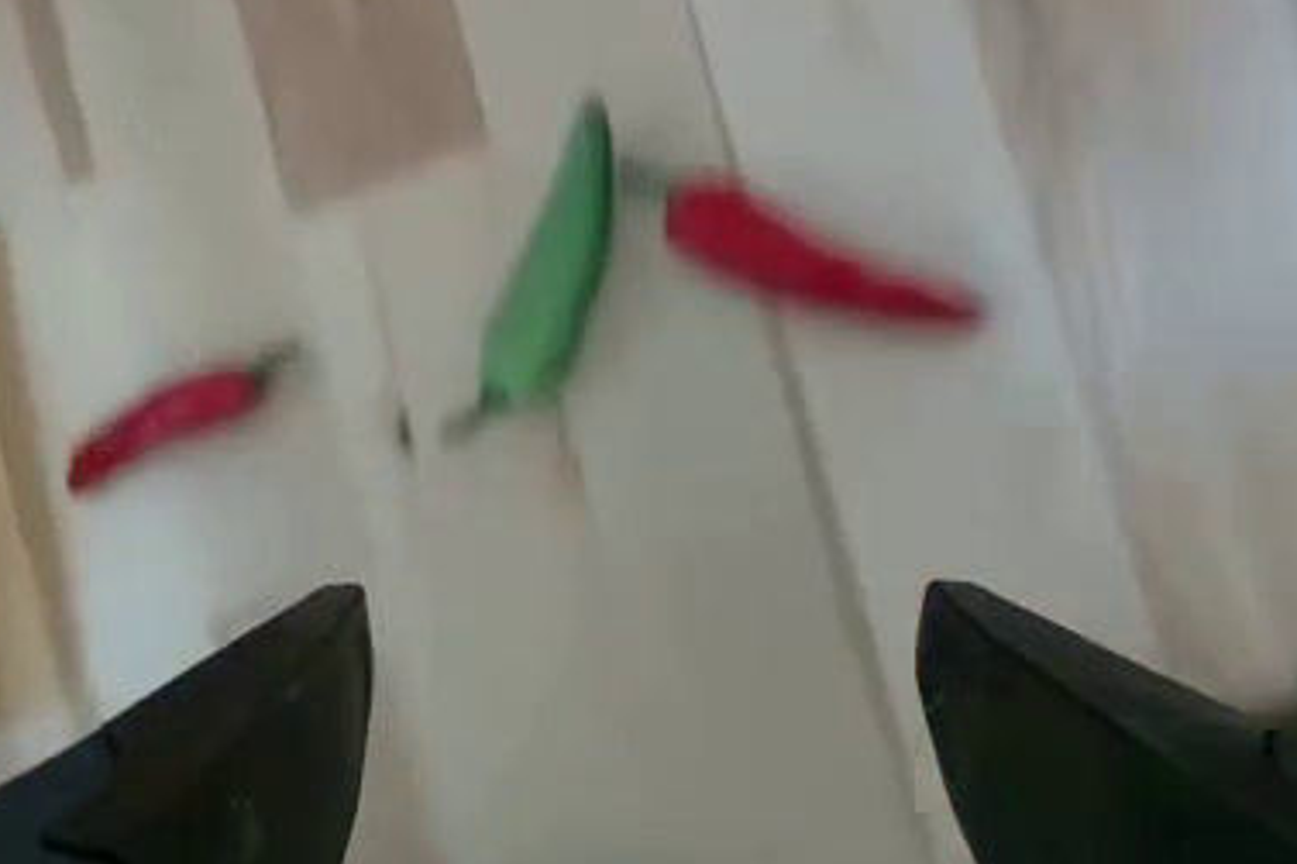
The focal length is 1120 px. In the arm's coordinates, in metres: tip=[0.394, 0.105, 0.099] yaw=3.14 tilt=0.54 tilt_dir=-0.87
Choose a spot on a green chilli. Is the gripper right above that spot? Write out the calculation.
Green chilli: pixel (548, 259)
Going straight down, the gripper lands at: (796, 576)
Error right in the picture ≈ -0.042 m
Error up in the picture ≈ 0.057 m
Picture right, in the arm's axes = (cos(yaw), sin(yaw)) = (cos(3.14), sin(3.14)) = (-1.000, 0.002)
Picture up, in the arm's axes = (-sin(yaw), cos(yaw)) = (-0.002, -1.000)
Move = error right · picture right + error up · picture up = -0.042 · (-1.000, 0.002) + 0.057 · (-0.002, -1.000) = (0.042, -0.057) m
Goal = tip + move = (0.394, 0.105) + (0.042, -0.057) = (0.436, 0.048) m
Distance to move = √(0.042² + (-0.057)²) = 0.071 m
Lined up (within 0.02 m)? 0.071 ≥ 0.02, so no
